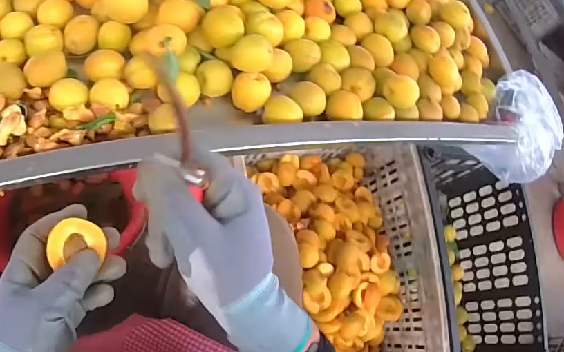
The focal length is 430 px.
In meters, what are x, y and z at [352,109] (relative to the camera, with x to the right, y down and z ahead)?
(0.089, -0.083, 0.520)

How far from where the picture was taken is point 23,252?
26.8cm

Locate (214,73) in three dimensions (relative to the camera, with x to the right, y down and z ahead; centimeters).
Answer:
(-7.2, -11.8, 47.3)

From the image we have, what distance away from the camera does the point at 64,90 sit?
407 mm

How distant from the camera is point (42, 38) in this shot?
41.0 centimetres

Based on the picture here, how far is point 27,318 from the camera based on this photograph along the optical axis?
234mm

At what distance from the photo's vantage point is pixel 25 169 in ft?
1.151

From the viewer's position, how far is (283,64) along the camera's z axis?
510 mm

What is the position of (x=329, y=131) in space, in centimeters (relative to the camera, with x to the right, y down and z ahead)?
(5.4, -5.1, 47.6)

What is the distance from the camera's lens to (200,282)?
0.234m

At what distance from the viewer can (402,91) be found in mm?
530

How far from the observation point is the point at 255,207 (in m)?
0.260
